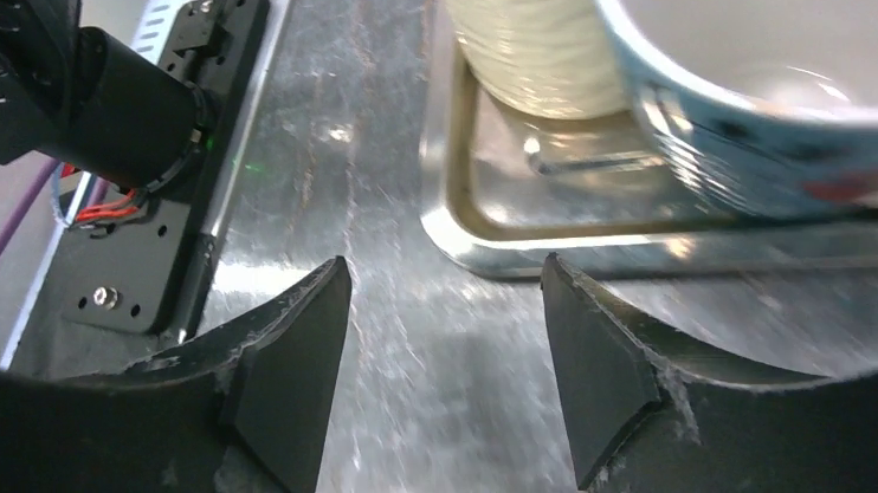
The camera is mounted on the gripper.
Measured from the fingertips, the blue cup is 13.3 centimeters away.
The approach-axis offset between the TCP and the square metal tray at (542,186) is 4.9 centimeters.
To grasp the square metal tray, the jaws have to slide right.
